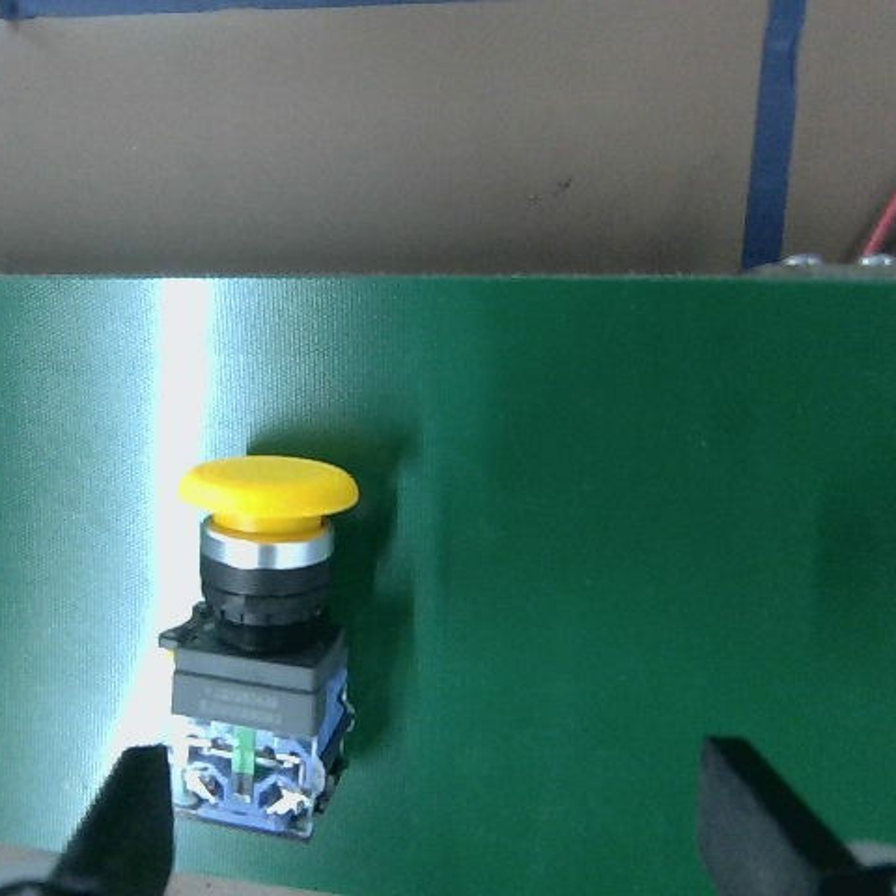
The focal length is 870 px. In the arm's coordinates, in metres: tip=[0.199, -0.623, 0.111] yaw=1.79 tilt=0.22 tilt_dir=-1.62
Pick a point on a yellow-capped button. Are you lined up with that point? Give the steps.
Yellow-capped button: pixel (260, 495)
Where the gripper would land: (457, 683)
Gap right in the picture ≈ -0.035 m
Gap up in the picture ≈ 0.048 m
Picture right, in the arm's axes = (cos(yaw), sin(yaw)) = (cos(1.79), sin(1.79)) = (-0.217, 0.976)
Picture up, in the arm's axes = (-sin(yaw), cos(yaw)) = (-0.976, -0.217)
Move = gap right * picture right + gap up * picture up = -0.035 * (-0.217, 0.976) + 0.048 * (-0.976, -0.217) = (-0.039, -0.045) m
Goal = tip + move = (0.199, -0.623) + (-0.039, -0.045) = (0.160, -0.668) m
Length of the move = sqrt((-0.039)^2 + (-0.045)^2) = 0.060 m
Lined up (within 0.02 m)? 0.060 >= 0.02, so no
